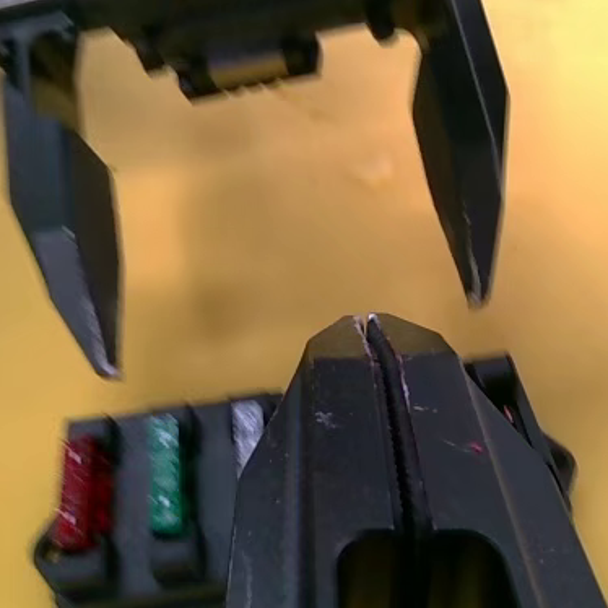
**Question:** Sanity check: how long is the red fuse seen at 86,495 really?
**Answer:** Looks like 2.0 centimetres.

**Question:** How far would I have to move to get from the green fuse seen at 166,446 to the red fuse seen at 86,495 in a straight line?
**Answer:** approx 1.7 centimetres

